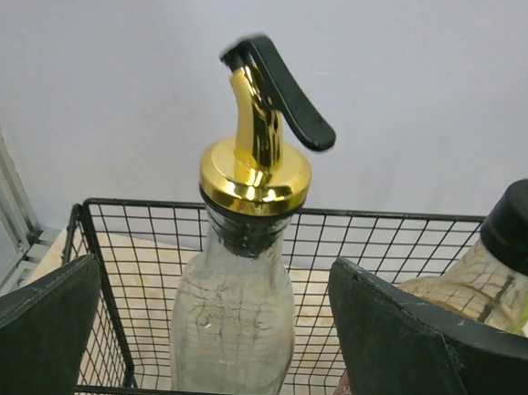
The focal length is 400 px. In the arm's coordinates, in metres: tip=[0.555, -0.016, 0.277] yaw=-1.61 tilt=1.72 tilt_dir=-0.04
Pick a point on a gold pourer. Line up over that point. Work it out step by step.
Gold pourer: at (255, 175)
Spot straight below the gripper: (210, 267)
Error right in the image ≈ 0.012 m
Error up in the image ≈ -0.006 m (as if seen from straight overhead; perspective puts the point's pixel above the landing spot)
Image right, in the arm's axes = (cos(yaw), sin(yaw)) = (cos(-1.61), sin(-1.61)) = (-0.039, -0.999)
Image up, in the arm's axes = (-sin(yaw), cos(yaw)) = (0.999, -0.039)
Move = error right · image right + error up · image up = 0.012 · (-0.039, -0.999) + (-0.006) · (0.999, -0.039) = (-0.006, -0.012) m
Target = tip + move = (0.555, -0.016) + (-0.006, -0.012) = (0.549, -0.028) m
Distance to move = √((-0.006)² + (-0.012)²) = 0.013 m
Already lined up (within 0.02 m)? 0.013 < 0.02, so yes
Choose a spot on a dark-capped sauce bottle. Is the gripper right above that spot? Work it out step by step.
Dark-capped sauce bottle: at (520, 253)
Spot straight below the gripper: (210, 267)
Error right in the image ≈ 0.103 m
Error up in the image ≈ -0.009 m (as if seen from straight overhead; perspective puts the point's pixel above the landing spot)
Image right, in the arm's axes = (cos(yaw), sin(yaw)) = (cos(-1.61), sin(-1.61)) = (-0.039, -0.999)
Image up, in the arm's axes = (-sin(yaw), cos(yaw)) = (0.999, -0.039)
Move = error right · image right + error up · image up = 0.103 · (-0.039, -0.999) + (-0.009) · (0.999, -0.039) = (-0.013, -0.103) m
Target = tip + move = (0.555, -0.016) + (-0.013, -0.103) = (0.542, -0.119) m
Distance to move = √((-0.013)² + (-0.103)²) = 0.104 m
Lined up (within 0.02 m)? 0.104 ≥ 0.02, so no
